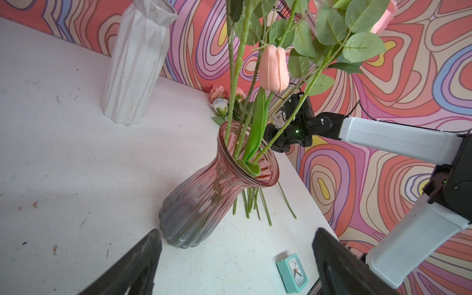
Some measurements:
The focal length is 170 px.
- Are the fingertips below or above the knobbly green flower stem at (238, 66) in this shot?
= Below.
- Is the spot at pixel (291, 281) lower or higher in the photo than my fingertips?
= Lower.
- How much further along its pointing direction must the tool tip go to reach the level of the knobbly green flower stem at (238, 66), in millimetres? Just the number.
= 107
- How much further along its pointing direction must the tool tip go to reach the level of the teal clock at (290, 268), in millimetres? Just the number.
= 161
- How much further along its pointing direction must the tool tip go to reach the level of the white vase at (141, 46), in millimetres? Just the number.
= 258
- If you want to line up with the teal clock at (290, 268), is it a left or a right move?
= right
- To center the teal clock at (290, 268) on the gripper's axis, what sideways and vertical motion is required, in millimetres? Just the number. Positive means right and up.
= (127, -327)
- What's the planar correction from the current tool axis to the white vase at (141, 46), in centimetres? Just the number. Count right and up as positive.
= (-15.7, 10.2)
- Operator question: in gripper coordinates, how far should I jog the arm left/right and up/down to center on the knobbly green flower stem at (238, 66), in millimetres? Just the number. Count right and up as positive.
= (3, 80)
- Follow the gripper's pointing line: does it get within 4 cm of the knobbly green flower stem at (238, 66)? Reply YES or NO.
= NO.
